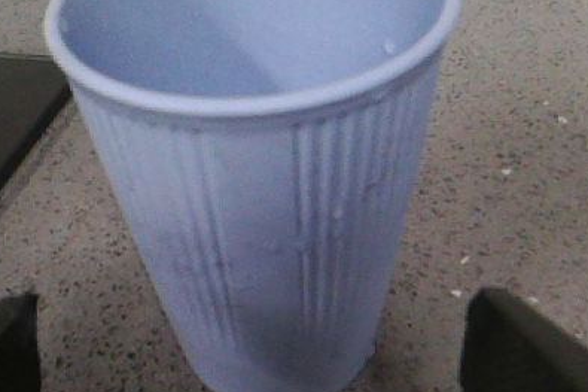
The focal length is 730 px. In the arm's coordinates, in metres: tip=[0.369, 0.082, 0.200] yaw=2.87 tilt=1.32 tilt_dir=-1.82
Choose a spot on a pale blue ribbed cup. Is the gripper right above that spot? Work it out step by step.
Pale blue ribbed cup: at (249, 58)
Going straight down, the gripper lands: below the image
Gap right in the image ≈ 0.000 m
Gap up in the image ≈ 0.091 m
Image right, in the arm's axes = (cos(yaw), sin(yaw)) = (cos(2.87), sin(2.87)) = (-0.963, 0.268)
Image up, in the arm's axes = (-sin(yaw), cos(yaw)) = (-0.268, -0.963)
Move = gap right × image right + gap up × image up = 0.000 × (-0.963, 0.268) + 0.091 × (-0.268, -0.963) = (-0.024, -0.088) m
Target = tip + move = (0.369, 0.082) + (-0.024, -0.088) = (0.345, -0.006) m
Length of the move = √((-0.024)² + (-0.088)²) = 0.091 m
Lined up (within 0.02 m)? 0.091 ≥ 0.02, so no
